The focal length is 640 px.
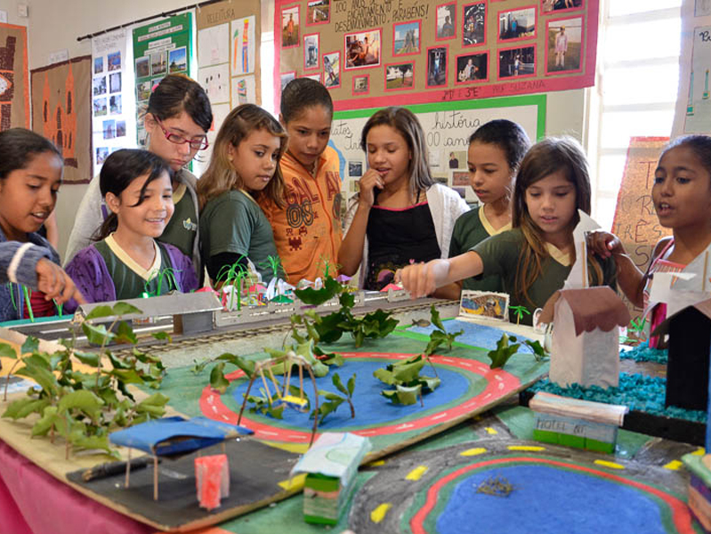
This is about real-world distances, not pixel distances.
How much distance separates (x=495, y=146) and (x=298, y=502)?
198 centimetres

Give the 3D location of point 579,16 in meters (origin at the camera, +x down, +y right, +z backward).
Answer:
(-1.24, 1.11, -3.19)

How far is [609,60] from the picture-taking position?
3.26 meters

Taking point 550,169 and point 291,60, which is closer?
point 550,169

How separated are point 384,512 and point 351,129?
372cm

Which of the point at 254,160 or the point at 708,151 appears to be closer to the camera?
the point at 708,151

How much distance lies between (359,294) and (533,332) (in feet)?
1.87

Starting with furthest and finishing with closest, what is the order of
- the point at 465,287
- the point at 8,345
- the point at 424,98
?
the point at 424,98 → the point at 465,287 → the point at 8,345

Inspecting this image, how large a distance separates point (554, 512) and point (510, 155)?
191cm

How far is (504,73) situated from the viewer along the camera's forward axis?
3.53 meters

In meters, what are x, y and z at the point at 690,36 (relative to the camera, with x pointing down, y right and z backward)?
(-1.04, 1.51, -2.89)

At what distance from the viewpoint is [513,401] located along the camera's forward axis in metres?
1.24

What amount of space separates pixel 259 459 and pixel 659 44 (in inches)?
119

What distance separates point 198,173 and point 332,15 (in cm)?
193

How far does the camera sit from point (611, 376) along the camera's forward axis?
1236 millimetres

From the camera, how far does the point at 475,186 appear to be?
8.39ft

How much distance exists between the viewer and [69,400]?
3.10 feet

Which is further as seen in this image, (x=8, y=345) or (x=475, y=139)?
(x=475, y=139)

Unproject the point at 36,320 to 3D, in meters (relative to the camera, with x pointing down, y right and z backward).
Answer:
(0.15, -0.91, -1.85)

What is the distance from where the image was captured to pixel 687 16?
2900 mm

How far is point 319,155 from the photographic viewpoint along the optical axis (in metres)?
2.83

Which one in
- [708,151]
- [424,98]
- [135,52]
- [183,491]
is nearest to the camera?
[183,491]

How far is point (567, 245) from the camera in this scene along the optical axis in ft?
6.95
